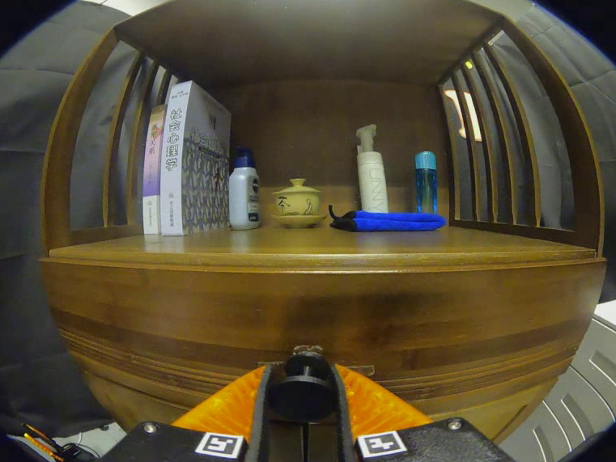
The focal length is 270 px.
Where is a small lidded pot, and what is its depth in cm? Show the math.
Position in the image: (297, 201)
Endpoints: (274, 203), (320, 203)
Size in pixels = 320 − 274 = 46 px
Physical size ≈ 7.1 cm
Distance from the camera = focal length × physical size ÷ size in pixels = 270 × 7.1 ÷ 46 = 41.7 cm
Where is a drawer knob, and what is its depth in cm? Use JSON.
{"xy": [302, 392], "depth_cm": 11.8}
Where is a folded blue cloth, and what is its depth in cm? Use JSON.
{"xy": [389, 220], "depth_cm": 32.8}
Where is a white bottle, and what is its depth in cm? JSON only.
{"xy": [244, 190], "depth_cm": 36.8}
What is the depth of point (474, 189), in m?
0.371
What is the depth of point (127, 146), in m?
0.298
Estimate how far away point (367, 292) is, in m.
0.157
